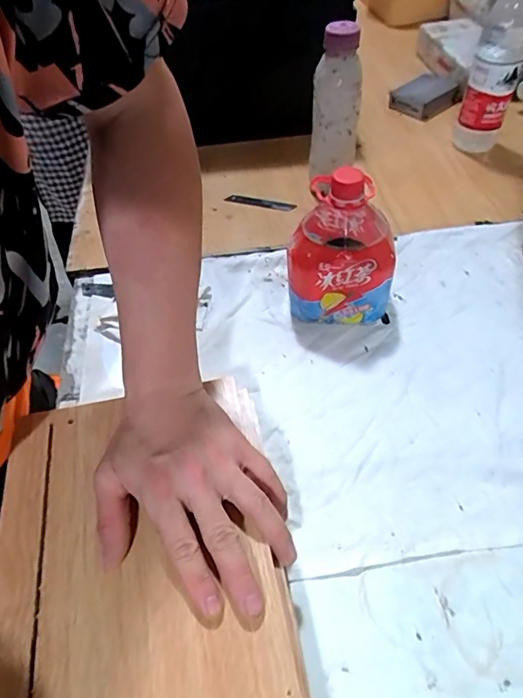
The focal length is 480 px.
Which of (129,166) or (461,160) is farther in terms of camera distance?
(461,160)

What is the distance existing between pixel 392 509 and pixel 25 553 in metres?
0.28

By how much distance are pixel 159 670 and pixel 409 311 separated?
40.6 centimetres

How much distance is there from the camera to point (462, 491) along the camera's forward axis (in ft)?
1.31

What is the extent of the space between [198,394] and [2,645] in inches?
7.85

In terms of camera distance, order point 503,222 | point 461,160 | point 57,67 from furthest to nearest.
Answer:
1. point 461,160
2. point 503,222
3. point 57,67

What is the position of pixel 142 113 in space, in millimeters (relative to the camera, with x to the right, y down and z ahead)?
(-78, -155, 315)

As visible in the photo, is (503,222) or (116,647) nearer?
(116,647)

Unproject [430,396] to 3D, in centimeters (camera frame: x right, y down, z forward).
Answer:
(16.1, 4.5, 45.7)

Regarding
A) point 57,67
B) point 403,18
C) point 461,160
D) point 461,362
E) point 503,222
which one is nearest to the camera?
point 57,67

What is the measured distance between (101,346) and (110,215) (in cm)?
20.9

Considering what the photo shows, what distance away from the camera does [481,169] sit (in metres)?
0.69

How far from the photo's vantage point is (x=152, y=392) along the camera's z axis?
0.35 meters

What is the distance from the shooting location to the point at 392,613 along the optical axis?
1.150ft

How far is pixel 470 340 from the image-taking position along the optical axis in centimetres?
49.6

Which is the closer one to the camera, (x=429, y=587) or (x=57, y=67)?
(x=57, y=67)

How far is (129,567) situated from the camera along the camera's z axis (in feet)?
1.05

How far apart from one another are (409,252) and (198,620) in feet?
1.50

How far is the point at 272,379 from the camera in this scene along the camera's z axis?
483 mm

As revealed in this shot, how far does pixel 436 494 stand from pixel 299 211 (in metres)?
0.40

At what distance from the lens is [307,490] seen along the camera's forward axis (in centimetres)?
40.8

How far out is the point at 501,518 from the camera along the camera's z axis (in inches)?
15.20

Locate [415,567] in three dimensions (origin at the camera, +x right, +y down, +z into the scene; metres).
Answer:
(0.119, 0.167, 0.368)
